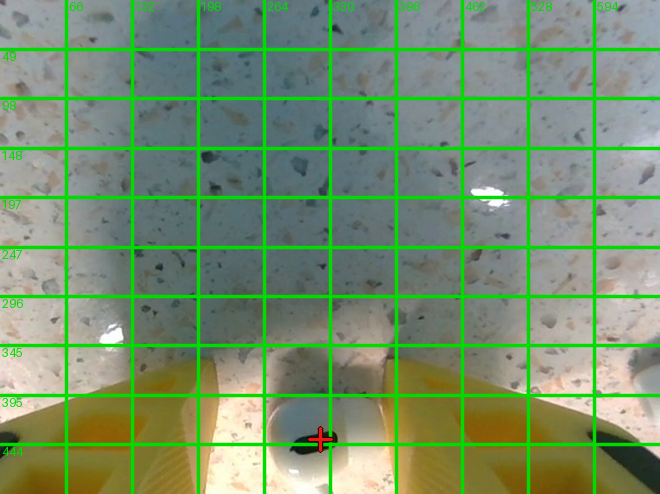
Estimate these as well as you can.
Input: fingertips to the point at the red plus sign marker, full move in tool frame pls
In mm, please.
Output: Right by 4 mm, then down by 2 mm, then back by 11 mm
